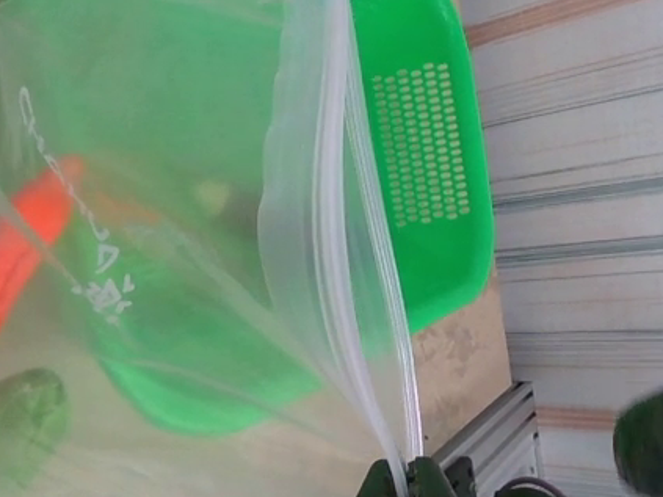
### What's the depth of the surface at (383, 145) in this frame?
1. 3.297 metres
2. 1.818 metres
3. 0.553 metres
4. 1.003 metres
3

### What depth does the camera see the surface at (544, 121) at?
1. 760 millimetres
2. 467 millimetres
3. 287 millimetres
1

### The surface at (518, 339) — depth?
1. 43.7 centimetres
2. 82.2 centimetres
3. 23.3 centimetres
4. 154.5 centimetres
2

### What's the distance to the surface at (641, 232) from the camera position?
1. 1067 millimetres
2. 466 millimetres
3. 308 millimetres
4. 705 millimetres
4

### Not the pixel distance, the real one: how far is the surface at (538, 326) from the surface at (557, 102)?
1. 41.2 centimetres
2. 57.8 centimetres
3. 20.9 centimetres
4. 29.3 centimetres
4

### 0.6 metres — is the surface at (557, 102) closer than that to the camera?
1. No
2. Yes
1

